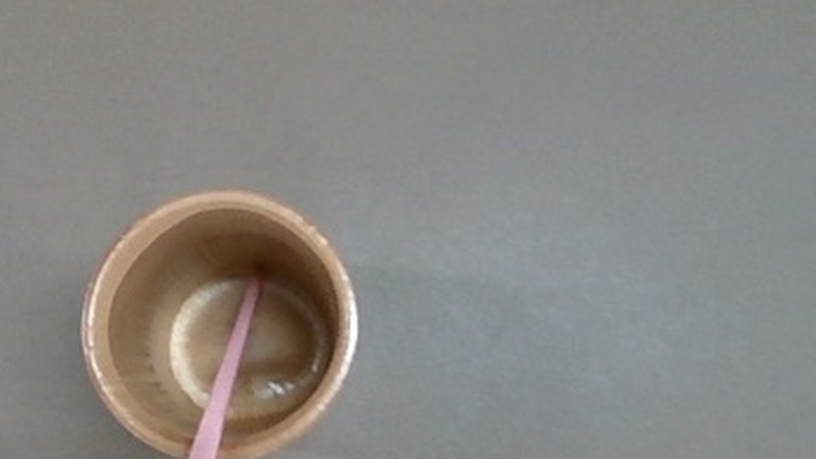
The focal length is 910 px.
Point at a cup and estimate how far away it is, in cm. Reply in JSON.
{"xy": [191, 302], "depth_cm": 38.3}
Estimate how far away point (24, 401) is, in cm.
39.2
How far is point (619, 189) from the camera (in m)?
0.390
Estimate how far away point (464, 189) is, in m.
0.392
